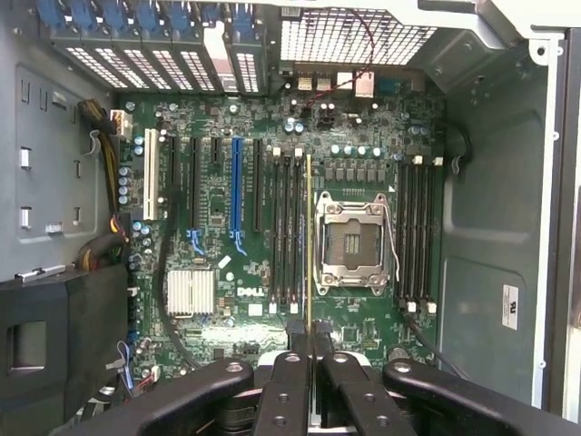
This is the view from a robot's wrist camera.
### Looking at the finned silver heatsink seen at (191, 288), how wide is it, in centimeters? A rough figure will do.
4 centimeters

